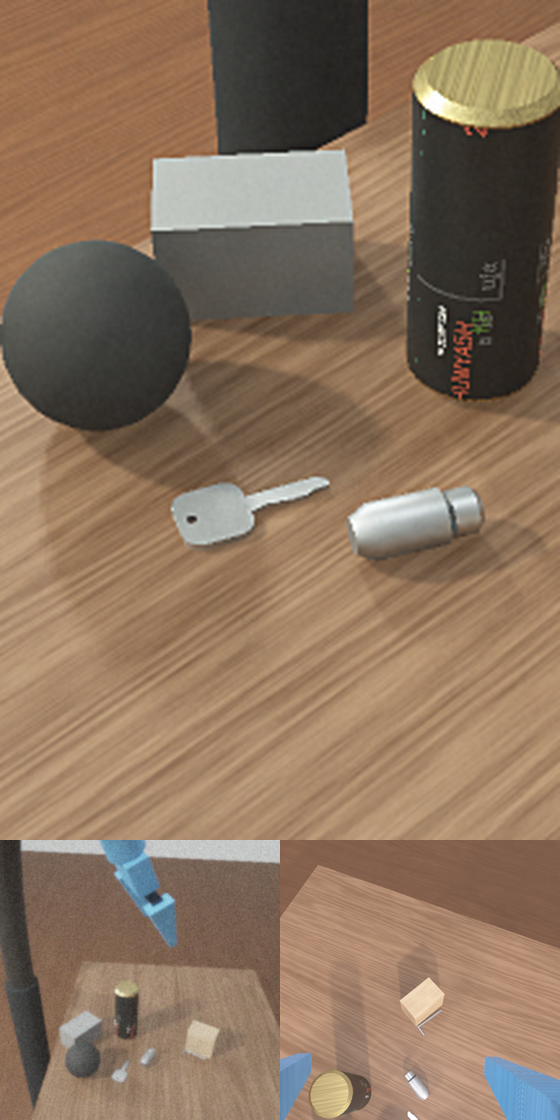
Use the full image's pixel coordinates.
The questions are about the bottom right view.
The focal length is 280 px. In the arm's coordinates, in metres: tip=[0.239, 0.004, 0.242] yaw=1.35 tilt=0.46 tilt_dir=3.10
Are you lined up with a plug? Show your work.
Plug: pixel (417, 1085)
Where the gripper would land: (414, 1080)
Offset right in the picture ≈ 0.004 m
Offset up in the picture ≈ -0.006 m
Picture right, in the arm's axes = (cos(yaw), sin(yaw)) = (cos(1.35), sin(1.35)) = (0.219, 0.976)
Picture up, in the arm's axes = (-sin(yaw), cos(yaw)) = (-0.976, 0.219)
Move = offset right × picture right + offset up × picture up = 0.004 × (0.219, 0.976) + (-0.006) × (-0.976, 0.219) = (0.007, 0.003) m
Target = tip + move = (0.239, 0.004) + (0.007, 0.003) = (0.246, 0.007) m
Length of the move = √(0.007² + 0.003²) = 0.008 m
Lined up (within 0.02 m)? 0.008 < 0.02, so yes
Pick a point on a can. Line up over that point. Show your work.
Can: pixel (338, 1093)
Where the gripper would land: (414, 1080)
Offset right in the picture ≈ -0.085 m
Offset up in the picture ≈ -0.018 m
Picture right, in the arm's axes = (cos(yaw), sin(yaw)) = (cos(1.35), sin(1.35)) = (0.219, 0.976)
Picture up, in the arm's axes = (-sin(yaw), cos(yaw)) = (-0.976, 0.219)
Move = offset right × picture right + offset up × picture up = -0.085 × (0.219, 0.976) + (-0.018) × (-0.976, 0.219) = (-0.001, -0.087) m
Target = tip + move = (0.239, 0.004) + (-0.001, -0.087) = (0.238, -0.083) m
Length of the move = √((-0.001)² + (-0.087)²) = 0.087 m
Lined up before moving (within 0.02 m)? 0.087 ≥ 0.02, so no
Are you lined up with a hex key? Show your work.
Hex key: pixel (426, 1021)
Where the gripper would land: (414, 1080)
Offset right in the picture ≈ 0.020 m
Offset up in the picture ≈ 0.098 m
Picture right, in the arm's axes = (cos(yaw), sin(yaw)) = (cos(1.35), sin(1.35)) = (0.219, 0.976)
Picture up, in the arm's axes = (-sin(yaw), cos(yaw)) = (-0.976, 0.219)
Move = offset right × picture right + offset up × picture up = 0.020 × (0.219, 0.976) + 0.098 × (-0.976, 0.219) = (-0.091, 0.041) m
Target = tip + move = (0.239, 0.004) + (-0.091, 0.041) = (0.148, 0.045) m
Length of the move = √((-0.091)² + 0.041²) = 0.100 m
Lined up (within 0.02 m)? 0.100 ≥ 0.02, so no
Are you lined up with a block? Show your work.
Block: pixel (422, 1001)
Where the gripper would land: (414, 1080)
Offset right in the picture ≈ 0.013 m
Offset up in the picture ≈ 0.115 m
Picture right, in the arm's axes = (cos(yaw), sin(yaw)) = (cos(1.35), sin(1.35)) = (0.219, 0.976)
Picture up, in the arm's axes = (-sin(yaw), cos(yaw)) = (-0.976, 0.219)
Move = offset right × picture right + offset up × picture up = 0.013 × (0.219, 0.976) + 0.115 × (-0.976, 0.219) = (-0.109, 0.038) m
Target = tip + move = (0.239, 0.004) + (-0.109, 0.038) = (0.130, 0.042) m
Length of the move = √((-0.109)² + 0.038²) = 0.115 m
Lined up (within 0.02 m)? 0.115 ≥ 0.02, so no
